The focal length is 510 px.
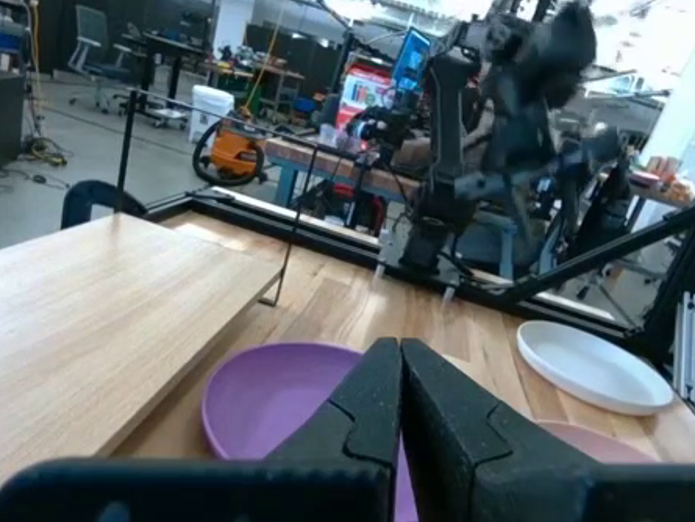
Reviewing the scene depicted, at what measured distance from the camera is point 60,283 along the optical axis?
15.61 inches

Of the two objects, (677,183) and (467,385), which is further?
(677,183)

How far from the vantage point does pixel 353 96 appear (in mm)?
2122

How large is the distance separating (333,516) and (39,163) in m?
4.15

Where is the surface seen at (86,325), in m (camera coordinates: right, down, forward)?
(-0.183, 0.046, 0.356)

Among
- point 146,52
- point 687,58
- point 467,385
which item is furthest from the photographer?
point 146,52

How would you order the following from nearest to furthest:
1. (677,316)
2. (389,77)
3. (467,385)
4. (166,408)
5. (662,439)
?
(467,385) < (166,408) < (662,439) < (677,316) < (389,77)

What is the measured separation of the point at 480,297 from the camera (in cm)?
75.0

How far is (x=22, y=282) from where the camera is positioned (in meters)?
0.39

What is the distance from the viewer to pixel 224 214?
0.80 m

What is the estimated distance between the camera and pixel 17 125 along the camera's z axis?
333.2 centimetres

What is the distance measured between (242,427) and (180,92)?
5.19 metres

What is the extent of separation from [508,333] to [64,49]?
5.70 meters

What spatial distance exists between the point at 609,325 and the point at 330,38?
4.42 m

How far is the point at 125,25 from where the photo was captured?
4.89 m

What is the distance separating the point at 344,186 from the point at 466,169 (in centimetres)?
111.8

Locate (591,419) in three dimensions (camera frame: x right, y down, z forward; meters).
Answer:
(0.254, 0.165, 0.515)

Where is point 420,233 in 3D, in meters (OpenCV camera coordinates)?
(0.109, -0.040, 0.747)

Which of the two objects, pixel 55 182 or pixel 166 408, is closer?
pixel 166 408

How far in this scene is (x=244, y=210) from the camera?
84.0 centimetres

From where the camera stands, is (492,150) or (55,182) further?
(55,182)

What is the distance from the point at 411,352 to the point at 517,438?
0.113ft

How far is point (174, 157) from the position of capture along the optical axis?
4553mm
